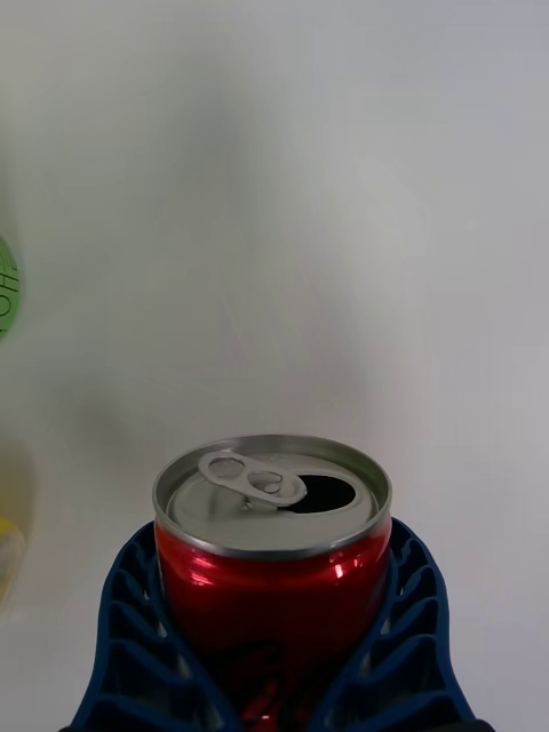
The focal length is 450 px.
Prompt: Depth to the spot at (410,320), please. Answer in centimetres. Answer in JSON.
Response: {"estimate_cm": 18.9}

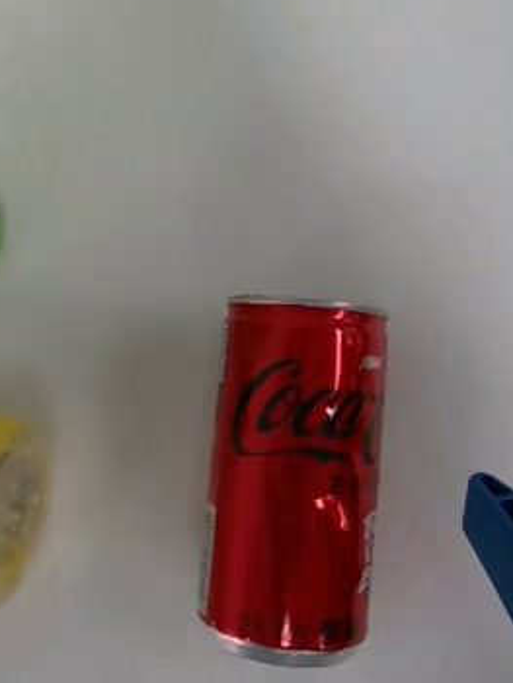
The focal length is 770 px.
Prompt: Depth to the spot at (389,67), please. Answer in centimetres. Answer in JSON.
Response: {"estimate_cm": 27.8}

